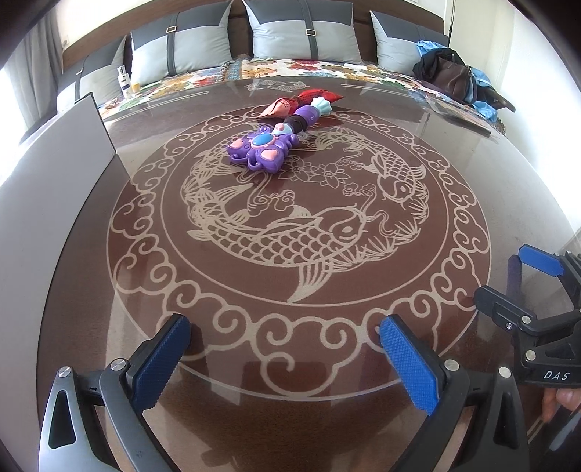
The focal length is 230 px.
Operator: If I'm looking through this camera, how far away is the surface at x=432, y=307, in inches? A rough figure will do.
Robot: 5
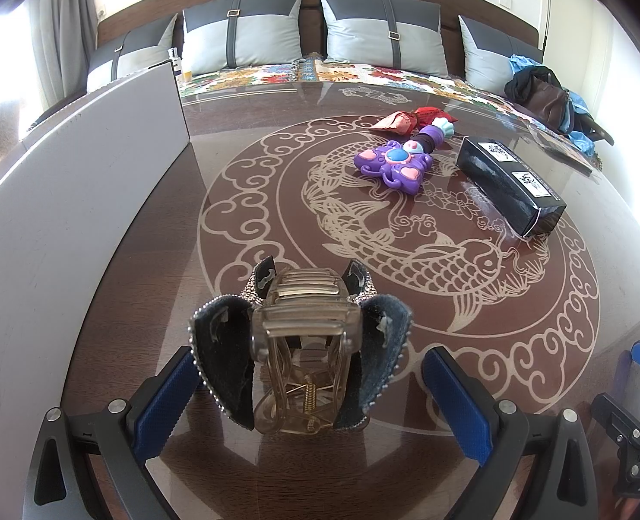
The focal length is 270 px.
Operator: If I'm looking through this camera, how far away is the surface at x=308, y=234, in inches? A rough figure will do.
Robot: 6
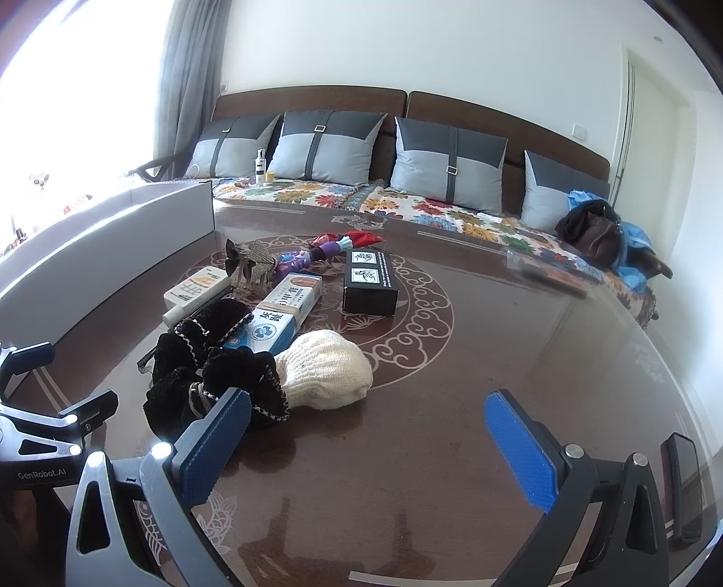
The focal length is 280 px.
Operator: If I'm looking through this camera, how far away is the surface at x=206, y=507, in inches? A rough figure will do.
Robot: 5
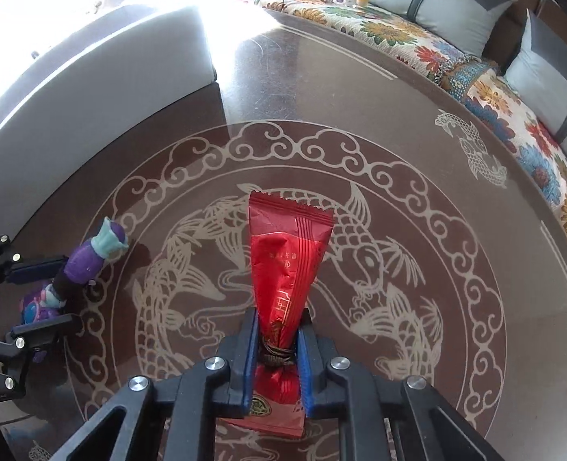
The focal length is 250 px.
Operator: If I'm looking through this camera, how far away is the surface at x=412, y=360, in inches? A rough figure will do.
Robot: 5
